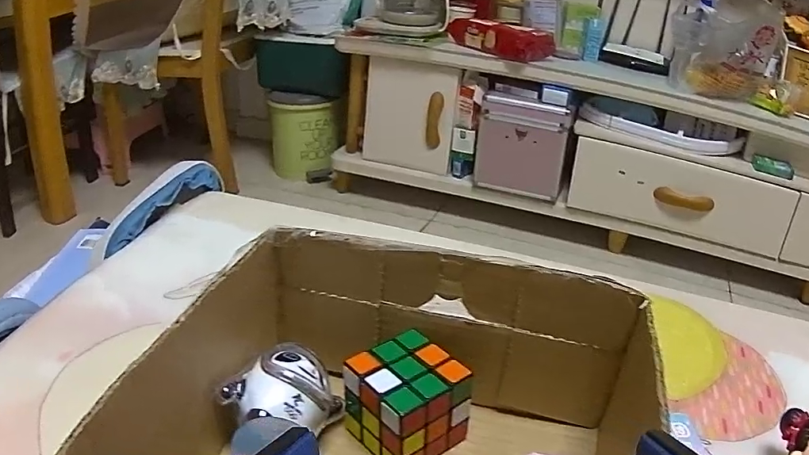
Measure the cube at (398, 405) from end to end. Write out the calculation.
Real size ≈ 6.2 cm
Edge pixels: (362, 443), (448, 354)
Size in the image = sqrt((448 - 362)^2 + (443 - 354)^2) = 124 px
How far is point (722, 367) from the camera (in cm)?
39.2
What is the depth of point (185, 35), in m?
1.148
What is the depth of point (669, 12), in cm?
124.6
